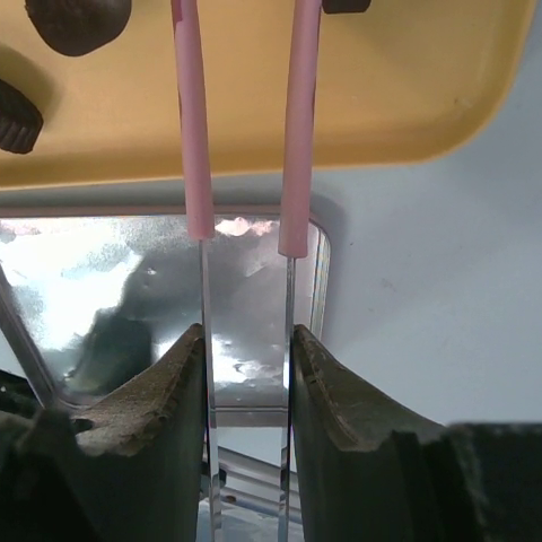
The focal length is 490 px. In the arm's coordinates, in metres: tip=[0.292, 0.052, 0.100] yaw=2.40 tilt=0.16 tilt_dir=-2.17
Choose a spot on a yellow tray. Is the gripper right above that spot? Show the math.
Yellow tray: pixel (419, 57)
Going straight down, the gripper lands at: (252, 171)
Gap right in the image ≈ 0.065 m
Gap up in the image ≈ 0.051 m
Image right, in the arm's axes = (cos(yaw), sin(yaw)) = (cos(2.40), sin(2.40)) = (-0.737, 0.675)
Image up, in the arm's axes = (-sin(yaw), cos(yaw)) = (-0.675, -0.737)
Move = gap right × image right + gap up × image up = 0.065 × (-0.737, 0.675) + 0.051 × (-0.675, -0.737) = (-0.082, 0.006) m
Target = tip + move = (0.292, 0.052) + (-0.082, 0.006) = (0.210, 0.058) m
Distance to move = √((-0.082)² + 0.006²) = 0.082 m
Lined up (within 0.02 m)? 0.082 ≥ 0.02, so no
